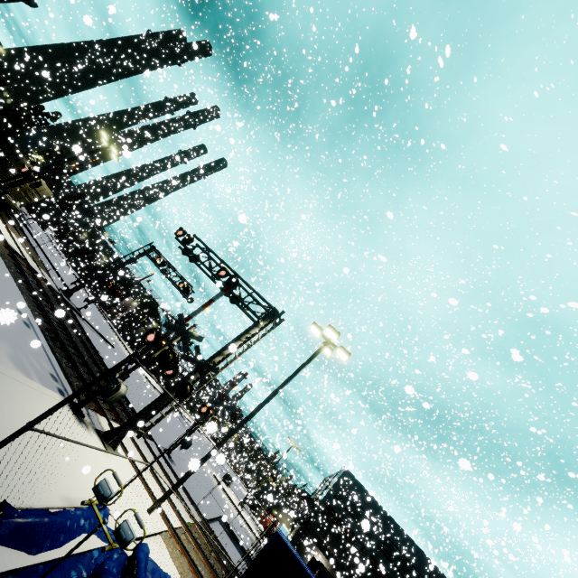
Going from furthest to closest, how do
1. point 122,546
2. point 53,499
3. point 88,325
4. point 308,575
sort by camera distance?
point 88,325, point 308,575, point 53,499, point 122,546

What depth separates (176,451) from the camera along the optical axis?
2531 centimetres

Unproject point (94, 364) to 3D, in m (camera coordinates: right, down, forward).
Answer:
(-12.66, 4.90, 18.80)

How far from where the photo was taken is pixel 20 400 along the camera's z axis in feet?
25.2

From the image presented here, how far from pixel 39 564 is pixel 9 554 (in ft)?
2.41

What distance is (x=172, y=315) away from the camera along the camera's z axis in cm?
6016

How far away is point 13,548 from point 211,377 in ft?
28.4

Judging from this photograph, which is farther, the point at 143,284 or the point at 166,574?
the point at 143,284

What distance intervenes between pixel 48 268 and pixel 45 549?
108 ft

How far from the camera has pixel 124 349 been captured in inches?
1722

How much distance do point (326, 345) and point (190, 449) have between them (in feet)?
94.8

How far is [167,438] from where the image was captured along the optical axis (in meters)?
25.5

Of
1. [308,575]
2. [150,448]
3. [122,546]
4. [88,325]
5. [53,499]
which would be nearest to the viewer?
[122,546]

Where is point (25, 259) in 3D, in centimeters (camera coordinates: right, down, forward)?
(-1885, -210, 2069)

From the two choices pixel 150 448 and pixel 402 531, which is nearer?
pixel 150 448

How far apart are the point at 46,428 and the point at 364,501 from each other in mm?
49965

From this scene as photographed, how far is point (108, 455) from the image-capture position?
10.5 meters

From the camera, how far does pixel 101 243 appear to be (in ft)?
204

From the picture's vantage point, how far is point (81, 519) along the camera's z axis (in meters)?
6.33

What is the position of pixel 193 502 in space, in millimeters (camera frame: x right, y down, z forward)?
(-5414, 12137, 16422)

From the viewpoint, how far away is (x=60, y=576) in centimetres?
522

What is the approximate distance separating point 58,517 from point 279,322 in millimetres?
10665

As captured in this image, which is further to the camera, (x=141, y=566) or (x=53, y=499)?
(x=141, y=566)
